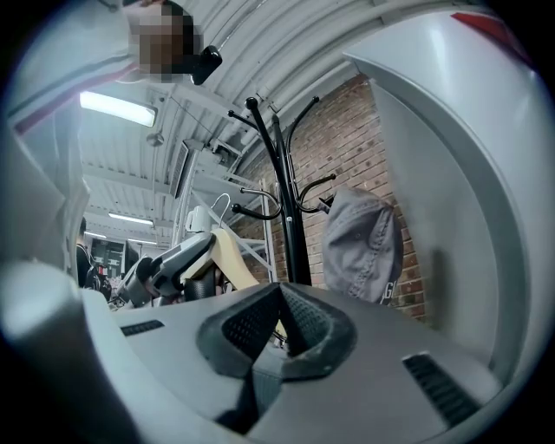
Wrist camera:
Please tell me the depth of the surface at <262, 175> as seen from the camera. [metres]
1.380 m
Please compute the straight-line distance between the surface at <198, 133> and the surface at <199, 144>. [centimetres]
17.8 cm
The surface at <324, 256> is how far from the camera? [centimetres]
18.8 cm
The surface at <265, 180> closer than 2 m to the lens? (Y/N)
Y
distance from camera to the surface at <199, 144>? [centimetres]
144.1 cm
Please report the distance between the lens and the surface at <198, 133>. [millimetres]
1411 mm
